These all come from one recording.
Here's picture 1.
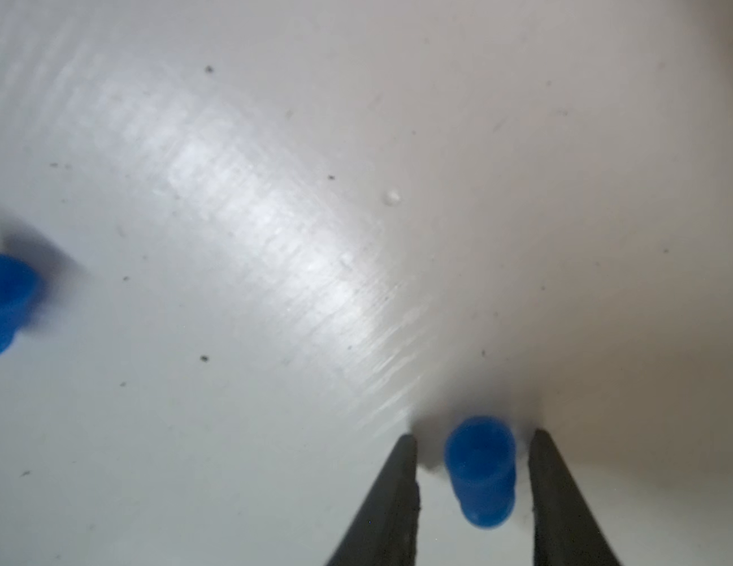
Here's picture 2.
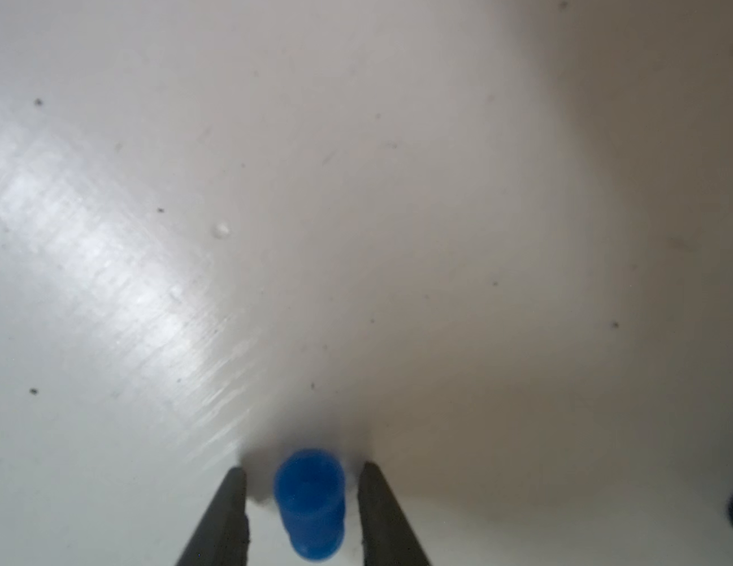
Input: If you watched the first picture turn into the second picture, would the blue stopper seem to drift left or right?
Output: left
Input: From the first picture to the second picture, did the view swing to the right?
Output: yes
